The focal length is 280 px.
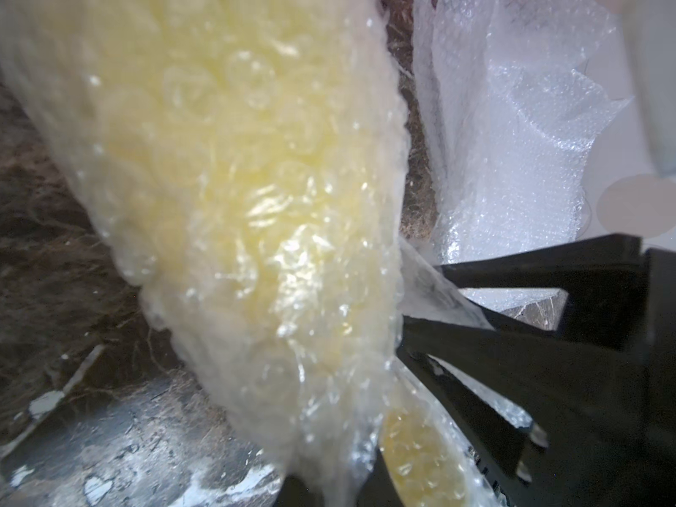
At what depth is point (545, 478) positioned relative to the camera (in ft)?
0.26

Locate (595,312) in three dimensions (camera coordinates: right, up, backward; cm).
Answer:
(9.2, -2.0, -10.2)

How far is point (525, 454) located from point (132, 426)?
0.491 feet

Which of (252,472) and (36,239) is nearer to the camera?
(36,239)

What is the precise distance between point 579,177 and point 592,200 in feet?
0.47

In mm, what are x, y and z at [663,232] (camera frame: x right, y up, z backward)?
(542, 33, -478)

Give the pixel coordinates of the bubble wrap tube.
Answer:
[239,197]

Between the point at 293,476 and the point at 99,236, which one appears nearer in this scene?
the point at 293,476

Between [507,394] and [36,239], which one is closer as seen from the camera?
[507,394]

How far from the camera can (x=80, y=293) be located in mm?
112

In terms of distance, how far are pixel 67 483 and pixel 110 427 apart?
0.067 ft

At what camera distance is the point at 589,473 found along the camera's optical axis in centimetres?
6.7

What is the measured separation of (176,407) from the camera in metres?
0.13

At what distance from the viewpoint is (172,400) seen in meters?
0.13

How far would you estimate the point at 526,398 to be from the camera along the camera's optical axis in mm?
75

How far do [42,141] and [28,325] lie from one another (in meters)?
0.07

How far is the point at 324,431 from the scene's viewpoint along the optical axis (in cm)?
7.2

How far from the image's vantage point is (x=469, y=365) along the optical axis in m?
0.09
